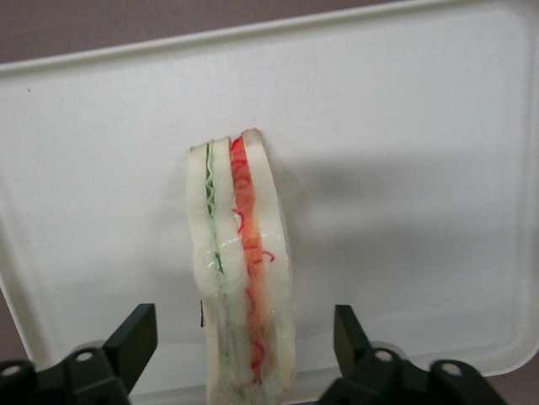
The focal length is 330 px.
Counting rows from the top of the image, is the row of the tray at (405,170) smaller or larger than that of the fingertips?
smaller
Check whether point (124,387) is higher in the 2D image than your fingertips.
no
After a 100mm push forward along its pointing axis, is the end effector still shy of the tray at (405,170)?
no
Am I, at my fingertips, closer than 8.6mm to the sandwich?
no
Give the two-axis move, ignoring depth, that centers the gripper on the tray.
right by 102mm, then up by 67mm
